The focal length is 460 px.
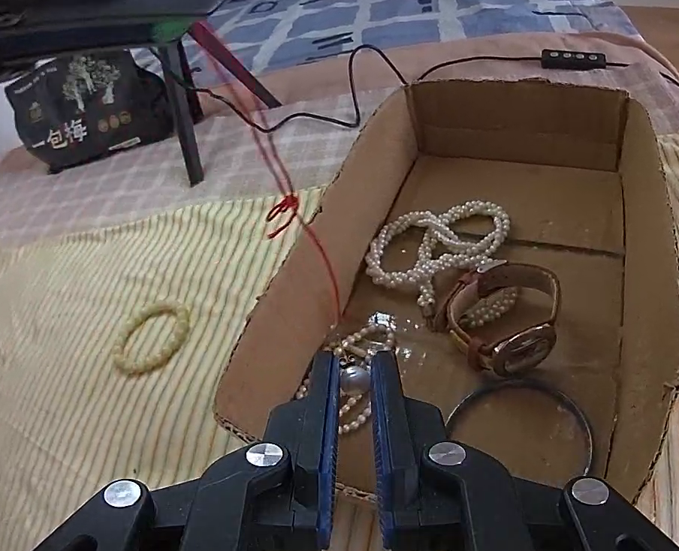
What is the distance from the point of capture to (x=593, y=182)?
0.273 meters

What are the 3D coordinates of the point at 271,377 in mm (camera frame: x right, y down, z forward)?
(-32, 48, 213)

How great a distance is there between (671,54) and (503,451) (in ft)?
4.351

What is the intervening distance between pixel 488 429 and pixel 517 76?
34.7 cm

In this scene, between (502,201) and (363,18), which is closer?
(502,201)

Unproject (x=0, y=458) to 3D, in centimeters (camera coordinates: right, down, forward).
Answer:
(-25.5, 14.2, 26.0)

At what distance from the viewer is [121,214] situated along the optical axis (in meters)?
0.418

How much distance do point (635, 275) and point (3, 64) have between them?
275 mm

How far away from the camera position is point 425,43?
0.489m

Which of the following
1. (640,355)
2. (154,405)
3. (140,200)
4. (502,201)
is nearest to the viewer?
(640,355)

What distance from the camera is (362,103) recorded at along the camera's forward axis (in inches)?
16.90

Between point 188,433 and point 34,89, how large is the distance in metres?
0.512

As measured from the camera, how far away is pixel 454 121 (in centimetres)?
31.0

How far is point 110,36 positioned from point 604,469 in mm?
233

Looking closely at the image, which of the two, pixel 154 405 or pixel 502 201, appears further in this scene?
pixel 502 201

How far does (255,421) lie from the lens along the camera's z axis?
0.658 feet

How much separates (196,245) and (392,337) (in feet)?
0.603

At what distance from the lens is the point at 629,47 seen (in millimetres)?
403

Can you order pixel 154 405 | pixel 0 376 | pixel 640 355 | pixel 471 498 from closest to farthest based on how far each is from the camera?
pixel 471 498 → pixel 640 355 → pixel 154 405 → pixel 0 376

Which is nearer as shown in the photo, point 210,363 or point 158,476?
point 158,476

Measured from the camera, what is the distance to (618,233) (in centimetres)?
24.1

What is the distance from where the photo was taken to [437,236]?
264 millimetres

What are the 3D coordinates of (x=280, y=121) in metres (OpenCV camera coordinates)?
(-0.061, -0.156, 0.450)
